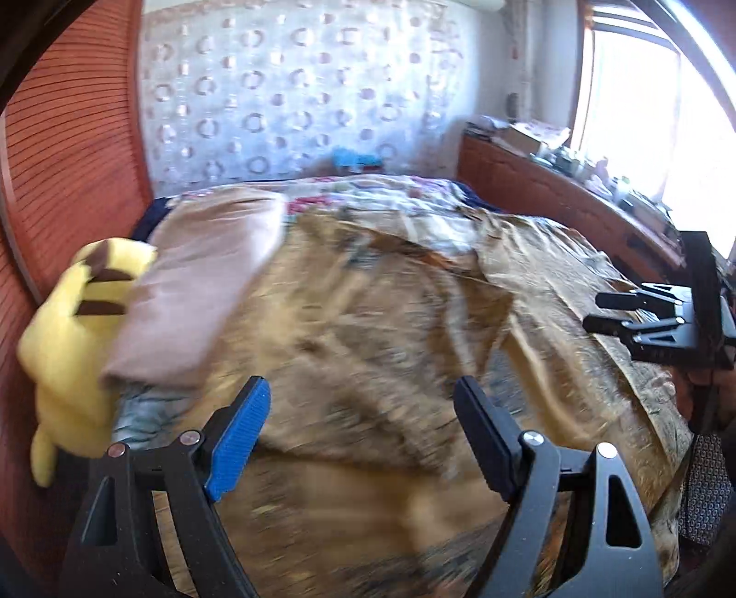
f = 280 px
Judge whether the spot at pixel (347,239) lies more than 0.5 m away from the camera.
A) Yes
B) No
B)
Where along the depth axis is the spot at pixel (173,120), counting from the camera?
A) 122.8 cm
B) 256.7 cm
A)
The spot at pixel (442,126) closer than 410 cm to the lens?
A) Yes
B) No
A)
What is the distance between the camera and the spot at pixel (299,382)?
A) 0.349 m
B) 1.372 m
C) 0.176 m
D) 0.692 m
C)
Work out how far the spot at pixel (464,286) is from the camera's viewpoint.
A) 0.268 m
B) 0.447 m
A)
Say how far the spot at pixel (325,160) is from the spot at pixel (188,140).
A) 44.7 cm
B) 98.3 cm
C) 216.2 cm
B)
